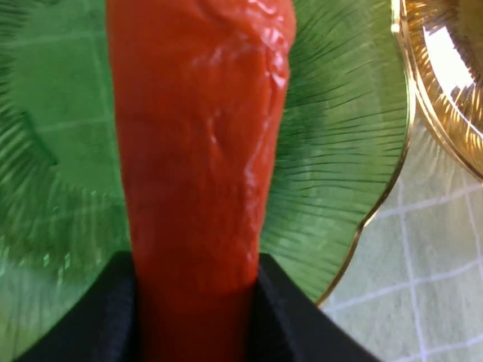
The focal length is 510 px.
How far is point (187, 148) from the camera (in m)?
0.082
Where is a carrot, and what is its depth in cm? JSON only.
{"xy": [202, 124], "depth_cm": 8.1}
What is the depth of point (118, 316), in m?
0.088
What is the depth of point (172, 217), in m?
0.086
